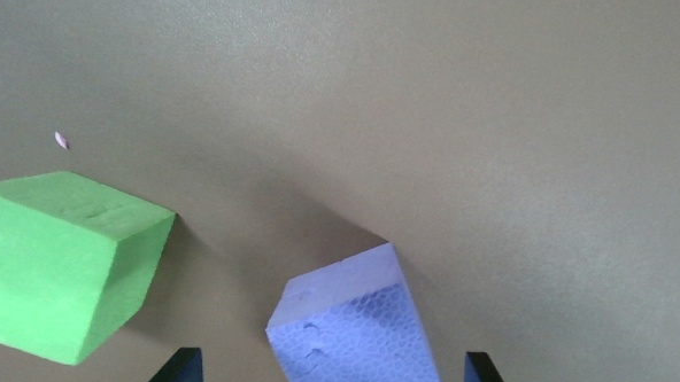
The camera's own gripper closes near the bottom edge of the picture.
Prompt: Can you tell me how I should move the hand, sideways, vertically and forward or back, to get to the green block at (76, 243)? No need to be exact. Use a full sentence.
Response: In gripper coordinates, the offset from the fingertips to the green block at (76, 243) is 0.10 m left, 0.05 m up and 0.01 m forward.

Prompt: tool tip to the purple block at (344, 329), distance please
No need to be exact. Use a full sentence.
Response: Measured at the fingertips, my distance to the purple block at (344, 329) is 0.02 m.

